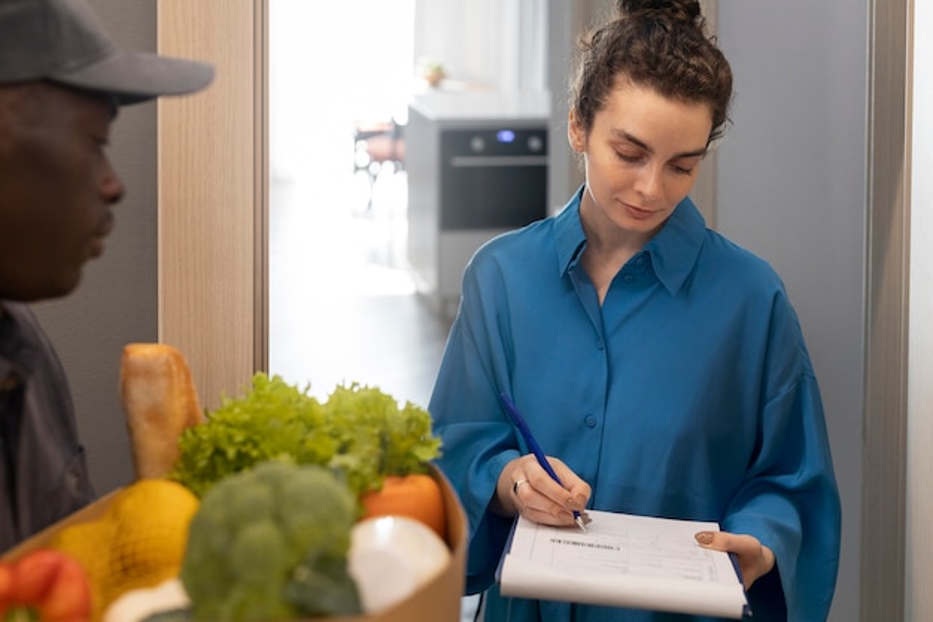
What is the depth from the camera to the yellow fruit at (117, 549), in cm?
110.5
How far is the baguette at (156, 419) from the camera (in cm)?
123.9
